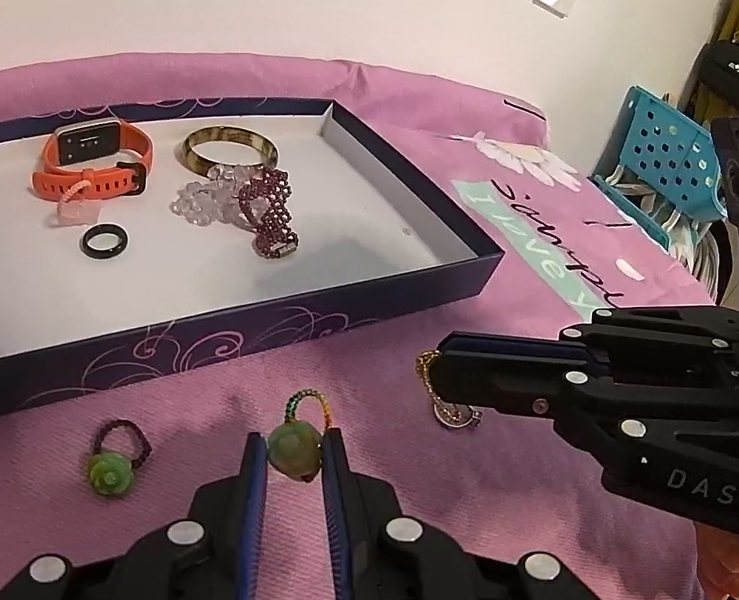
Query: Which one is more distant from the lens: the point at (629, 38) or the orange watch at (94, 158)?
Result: point at (629, 38)
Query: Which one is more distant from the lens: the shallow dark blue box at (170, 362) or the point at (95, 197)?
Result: point at (95, 197)
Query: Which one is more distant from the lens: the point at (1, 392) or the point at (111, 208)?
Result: point at (111, 208)
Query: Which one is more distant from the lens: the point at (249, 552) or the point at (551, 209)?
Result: point at (551, 209)
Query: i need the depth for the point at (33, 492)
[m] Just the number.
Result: 0.103
